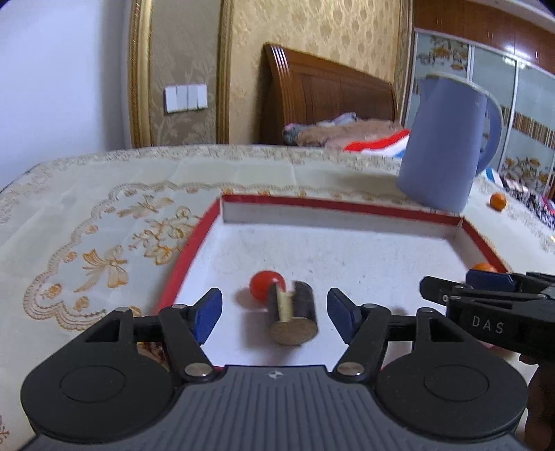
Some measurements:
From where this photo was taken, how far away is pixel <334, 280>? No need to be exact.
Roughly 0.23m
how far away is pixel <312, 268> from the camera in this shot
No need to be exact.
Roughly 0.24m
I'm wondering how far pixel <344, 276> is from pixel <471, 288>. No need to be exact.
Roughly 0.12m
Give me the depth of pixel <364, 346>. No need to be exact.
Roughly 0.07m
